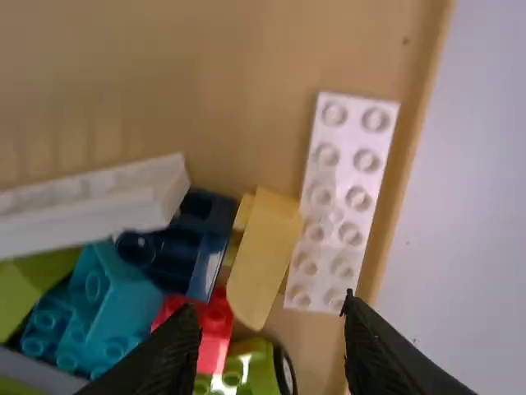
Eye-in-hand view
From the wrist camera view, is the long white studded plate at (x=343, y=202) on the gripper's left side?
No.
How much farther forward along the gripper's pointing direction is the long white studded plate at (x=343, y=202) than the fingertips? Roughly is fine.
52mm or so.
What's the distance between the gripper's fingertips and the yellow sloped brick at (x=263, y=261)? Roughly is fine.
It measures 29mm.
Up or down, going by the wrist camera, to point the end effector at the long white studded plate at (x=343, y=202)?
The gripper should go up.
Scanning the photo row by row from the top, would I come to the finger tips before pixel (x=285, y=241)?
No.
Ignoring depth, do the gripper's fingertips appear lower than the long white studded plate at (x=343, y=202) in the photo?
Yes.
